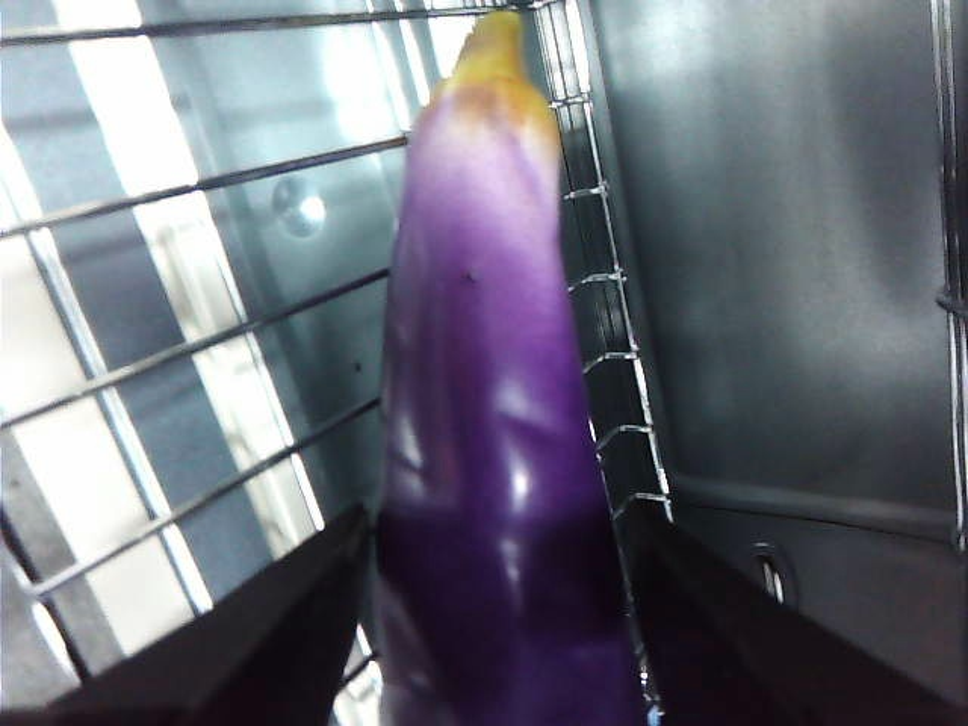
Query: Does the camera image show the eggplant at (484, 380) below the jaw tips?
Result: No.
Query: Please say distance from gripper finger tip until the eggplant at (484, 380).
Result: Around 35 mm, I'd say.
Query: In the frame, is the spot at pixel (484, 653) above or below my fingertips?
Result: The spot at pixel (484, 653) appears below the fingertips in the frame.
